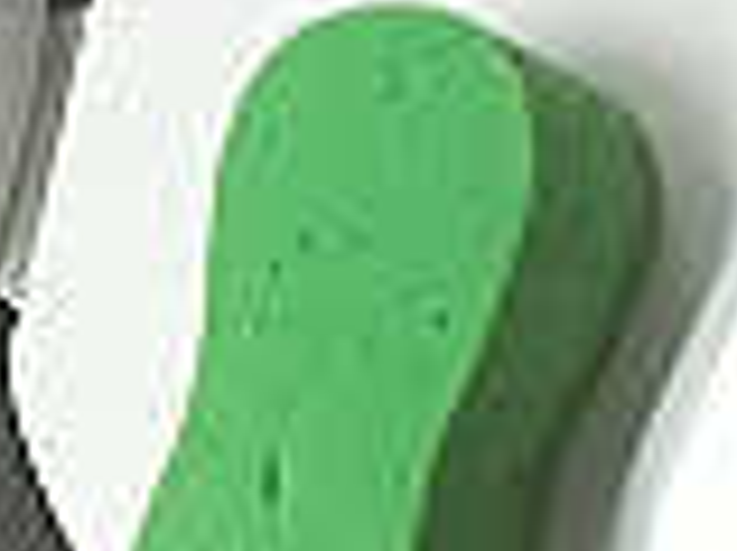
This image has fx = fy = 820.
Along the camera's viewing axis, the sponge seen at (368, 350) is 21.9 centimeters out.
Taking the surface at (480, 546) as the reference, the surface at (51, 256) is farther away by 23.3 centimeters.
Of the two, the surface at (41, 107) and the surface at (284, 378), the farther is the surface at (41, 107).
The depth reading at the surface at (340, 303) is 22.8 centimeters.
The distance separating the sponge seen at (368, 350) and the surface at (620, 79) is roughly 10.3 centimeters.
